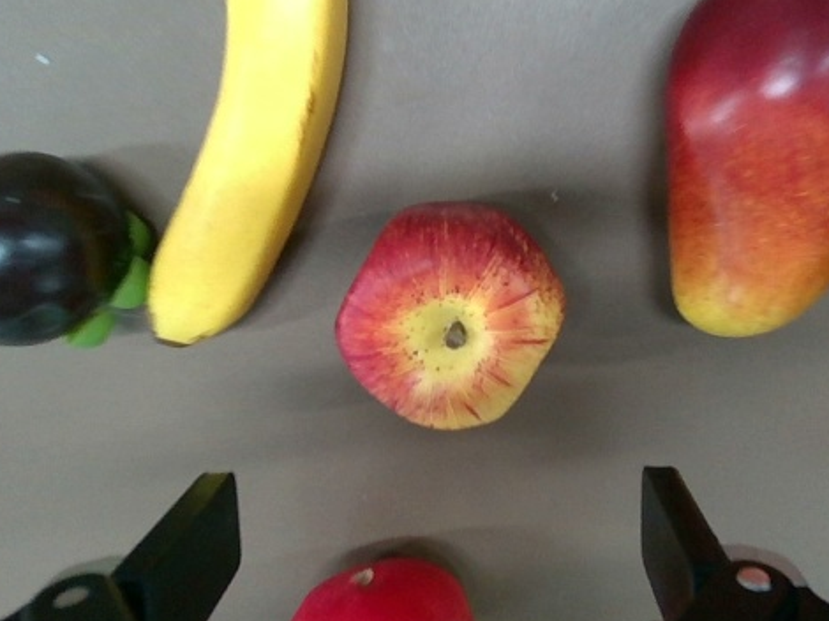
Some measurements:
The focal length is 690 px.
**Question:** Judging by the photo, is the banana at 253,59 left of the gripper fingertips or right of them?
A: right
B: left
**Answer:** B

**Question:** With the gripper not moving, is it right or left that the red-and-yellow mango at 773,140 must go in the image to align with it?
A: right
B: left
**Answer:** B

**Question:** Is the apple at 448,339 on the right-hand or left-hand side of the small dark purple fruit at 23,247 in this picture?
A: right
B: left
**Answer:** A

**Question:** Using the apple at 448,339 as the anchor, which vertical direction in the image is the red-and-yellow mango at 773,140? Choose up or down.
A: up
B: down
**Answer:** A

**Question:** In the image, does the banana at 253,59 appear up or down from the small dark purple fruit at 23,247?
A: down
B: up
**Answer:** B

